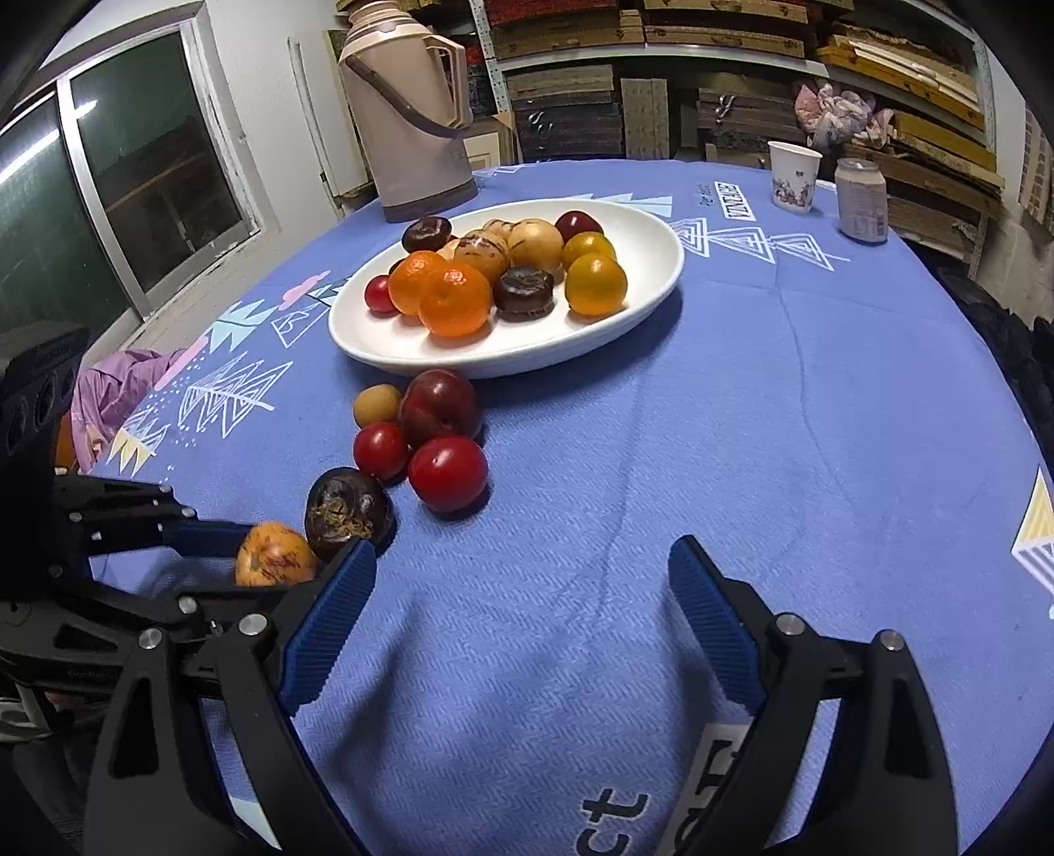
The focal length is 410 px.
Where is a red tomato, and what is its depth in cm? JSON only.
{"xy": [448, 467], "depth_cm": 15.8}
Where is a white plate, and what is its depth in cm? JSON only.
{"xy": [400, 346], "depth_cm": 26.2}
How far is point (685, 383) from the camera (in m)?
0.199
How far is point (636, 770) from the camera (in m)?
0.090
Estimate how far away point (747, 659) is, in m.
0.064
